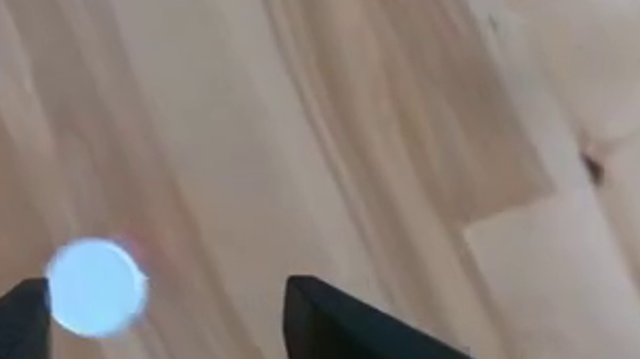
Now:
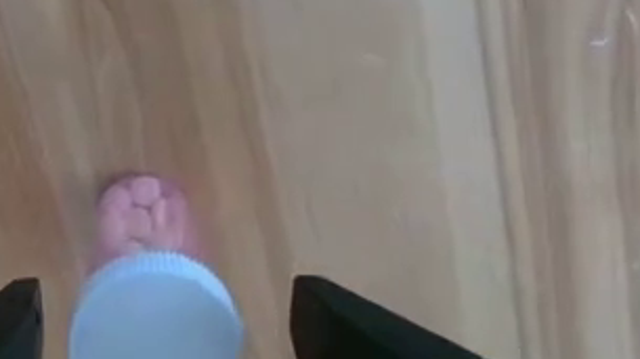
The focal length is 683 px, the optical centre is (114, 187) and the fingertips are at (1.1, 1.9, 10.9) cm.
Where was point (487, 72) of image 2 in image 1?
[318, 136]
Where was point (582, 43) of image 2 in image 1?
[372, 108]
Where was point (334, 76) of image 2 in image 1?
[221, 153]
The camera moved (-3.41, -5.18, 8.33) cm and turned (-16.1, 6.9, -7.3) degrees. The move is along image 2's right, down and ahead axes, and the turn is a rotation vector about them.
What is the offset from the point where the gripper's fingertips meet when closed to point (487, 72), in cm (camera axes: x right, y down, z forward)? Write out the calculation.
Match in image 1: (318, 136)
Lens distortion: small
Corrected for the turn = (318, 136) rotated by (16.1, -6.9, 7.3) degrees = (257, -39)
Shift in x = 257 − 487 = -230 px
Pixels from centre = 257 − 114 = 143 px
Depth = (focal length × move right − pixels from centre × move ahead) ÷ shift = (683 × (-3.41) − 143 × 8.33) ÷ (-230) = (-2329.03 − 1191.19) ÷ (-230) = -3520.22 ÷ (-230) = 15.3 cm
Right of the camera = (x − centre x) × depth ÷ focal length = (487 − 114) × 15.3 ÷ 683 = 8.4 cm
Down from the camera = (y − centre y) × depth ÷ focal length = (72 − 187) × 15.3 ÷ 683 = -2.6 cm
From the fingertips = (right, down, depth) − fingertips = (8.4, -2.6, 15.3) − (1.1, 1.9, 10.9) = (7.3, -4.5, 4.4) cm
Between the fingers? no
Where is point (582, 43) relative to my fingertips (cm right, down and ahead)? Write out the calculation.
Match in image 1: (372, 108)
Lens distortion: small
Corrected for the turn = (372, 108) rotated by (16.1, -6.9, 7.3) degrees = (316, -60)
Shift in x = 316 − 582 = -266 px
Pixels from centre = 316 − 114 = 202 px
Depth = (focal length × move right − pixels from centre × move ahead) ÷ shift = (683 × (-3.41) − 202 × 8.33) ÷ (-266) = (-2329.03 − 1682.66) ÷ (-266) = -4011.69 ÷ (-266) = 15.1 cm
Right of the camera ≈ 10.5 cm
Down from the camera ≈ -3.2 cm
From the fingertips = (right, down, depth) − fingertips = (10.5, -3.2, 15.1) − (1.1, 1.9, 10.9) = (9.4, -5.1, 4.2) cm
Between the fingers? no
